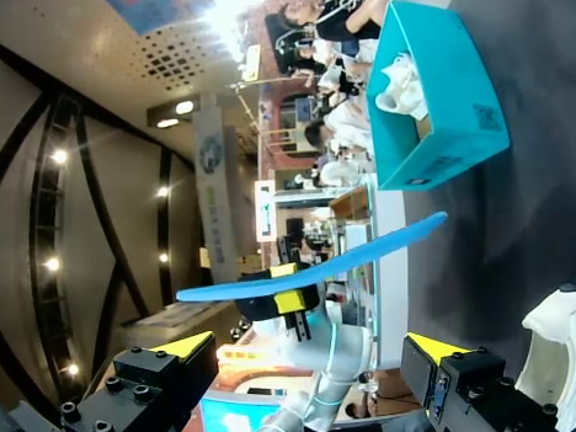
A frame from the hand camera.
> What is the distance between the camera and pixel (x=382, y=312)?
1.235 metres
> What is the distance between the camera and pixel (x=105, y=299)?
4.530 metres
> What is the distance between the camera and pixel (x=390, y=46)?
0.440 metres
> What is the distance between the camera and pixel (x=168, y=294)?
6.394 metres
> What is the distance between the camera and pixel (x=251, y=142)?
7.147 metres
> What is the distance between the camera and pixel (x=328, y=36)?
1.494 metres
